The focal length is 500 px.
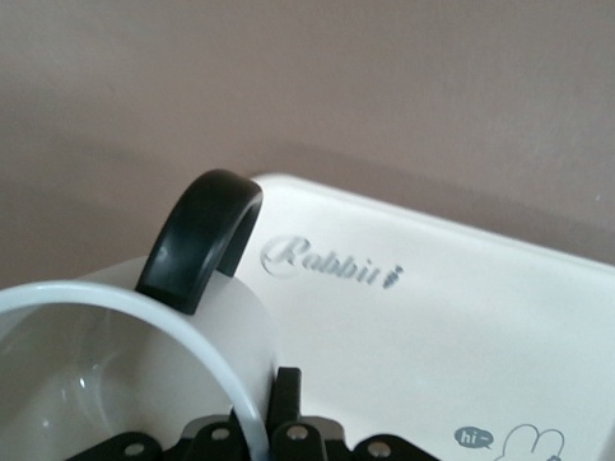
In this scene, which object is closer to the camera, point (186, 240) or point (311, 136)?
point (186, 240)

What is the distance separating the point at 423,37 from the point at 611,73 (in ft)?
0.386

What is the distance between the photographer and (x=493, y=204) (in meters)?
0.307

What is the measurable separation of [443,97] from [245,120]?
0.388ft

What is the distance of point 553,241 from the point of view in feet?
1.033

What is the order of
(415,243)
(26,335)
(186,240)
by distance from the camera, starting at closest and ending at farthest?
(186,240) < (26,335) < (415,243)

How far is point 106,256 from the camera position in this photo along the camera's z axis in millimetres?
299

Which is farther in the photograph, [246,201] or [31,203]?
[31,203]

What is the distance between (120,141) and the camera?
0.286 m

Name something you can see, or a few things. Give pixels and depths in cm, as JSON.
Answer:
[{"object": "white cup", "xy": [43, 394], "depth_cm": 17.6}, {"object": "cream tray", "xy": [464, 324], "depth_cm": 32.1}]

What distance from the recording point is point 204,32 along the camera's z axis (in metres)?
0.277

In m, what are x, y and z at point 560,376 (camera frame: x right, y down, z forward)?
(0.171, 0.098, 0.333)

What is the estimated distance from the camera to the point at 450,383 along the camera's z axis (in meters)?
0.329

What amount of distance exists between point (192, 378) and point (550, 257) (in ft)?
0.788

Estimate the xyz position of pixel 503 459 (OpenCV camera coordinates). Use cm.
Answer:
(13.7, 15.9, 34.4)

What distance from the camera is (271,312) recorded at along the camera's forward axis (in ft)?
1.017

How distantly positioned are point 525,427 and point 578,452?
0.046 meters

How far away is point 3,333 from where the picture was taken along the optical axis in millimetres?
141
